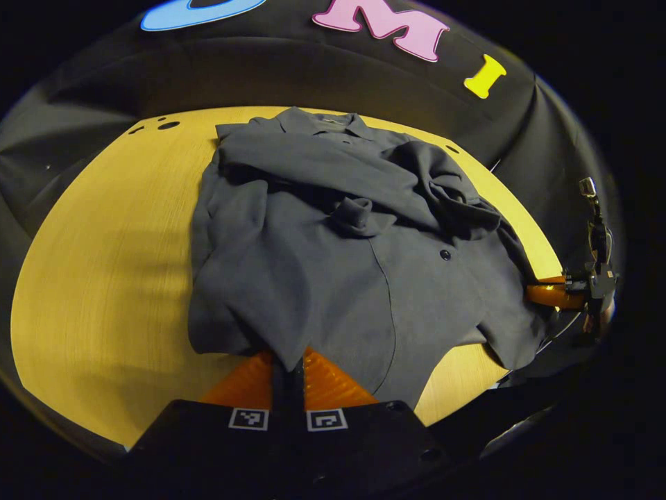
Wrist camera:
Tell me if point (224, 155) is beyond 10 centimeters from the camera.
Yes.
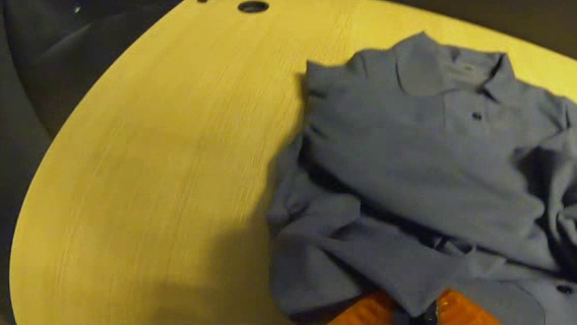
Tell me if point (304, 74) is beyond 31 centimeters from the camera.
Yes.
